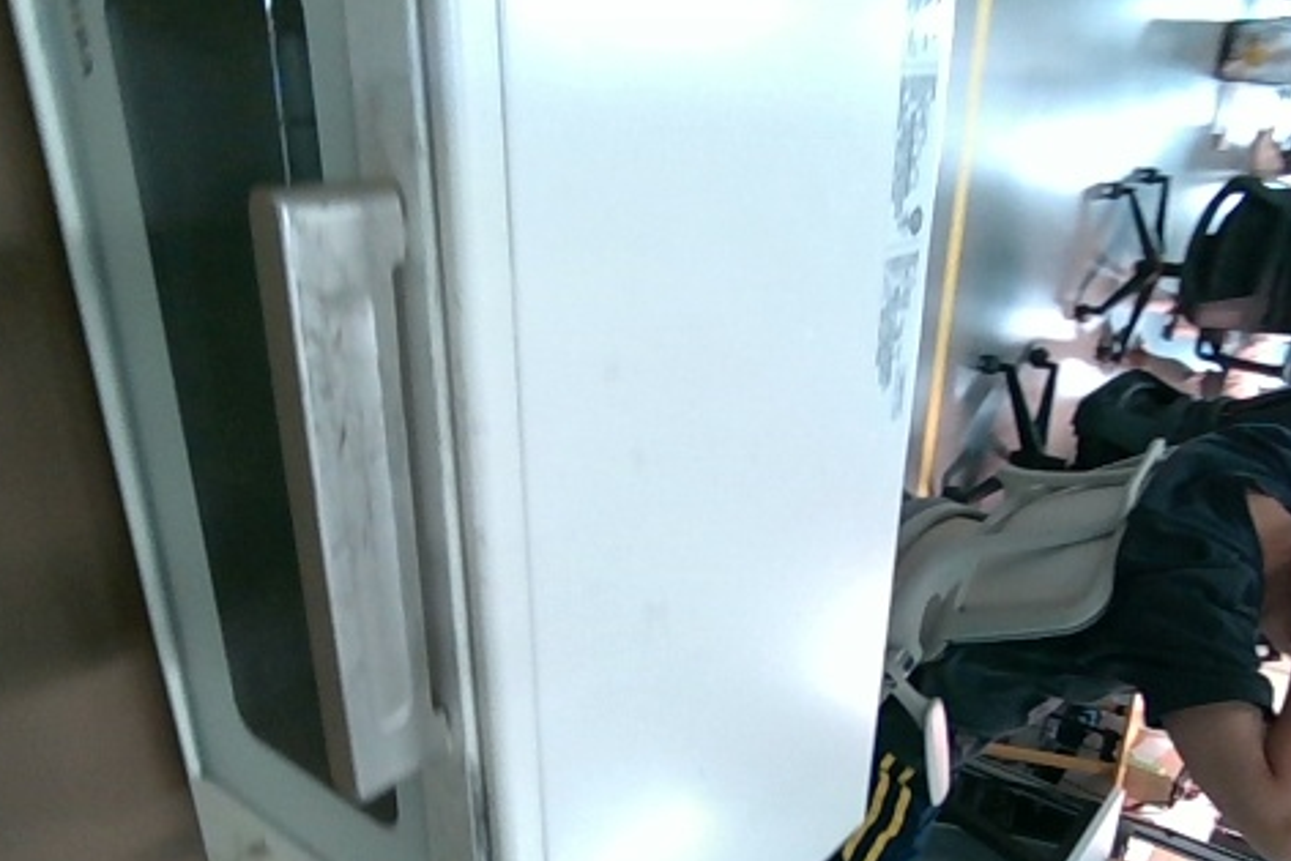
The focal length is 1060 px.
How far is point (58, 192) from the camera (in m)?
0.30
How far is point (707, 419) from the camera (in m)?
0.28
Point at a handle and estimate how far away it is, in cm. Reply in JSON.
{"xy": [326, 241], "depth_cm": 19.5}
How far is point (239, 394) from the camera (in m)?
0.28
